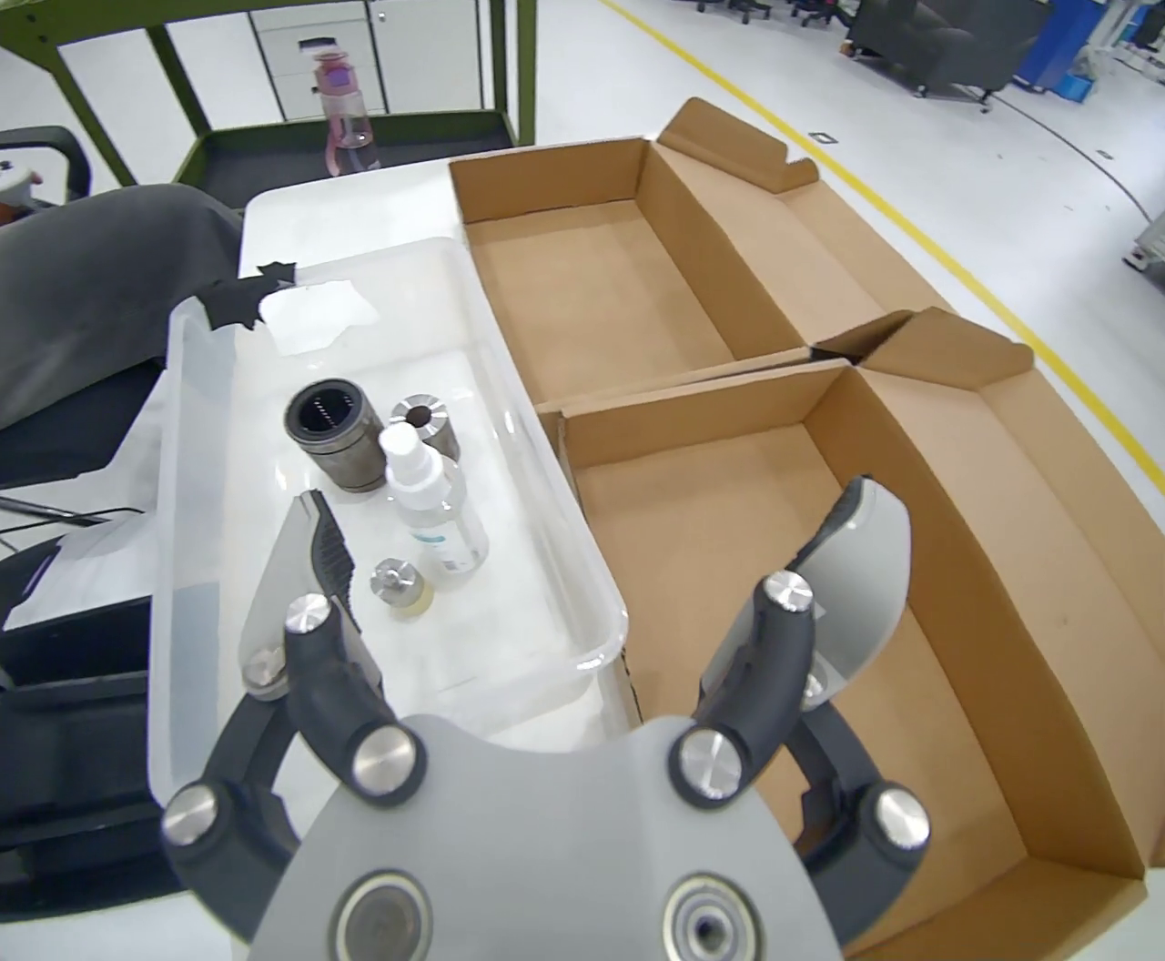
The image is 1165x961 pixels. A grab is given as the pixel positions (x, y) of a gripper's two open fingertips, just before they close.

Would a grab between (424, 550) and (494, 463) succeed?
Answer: No

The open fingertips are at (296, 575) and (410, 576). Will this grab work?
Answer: No

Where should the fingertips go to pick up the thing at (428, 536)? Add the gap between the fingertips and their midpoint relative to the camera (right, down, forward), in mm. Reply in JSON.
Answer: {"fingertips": [[375, 510], [470, 457]], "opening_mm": 49, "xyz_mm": [-70, 9, 205]}

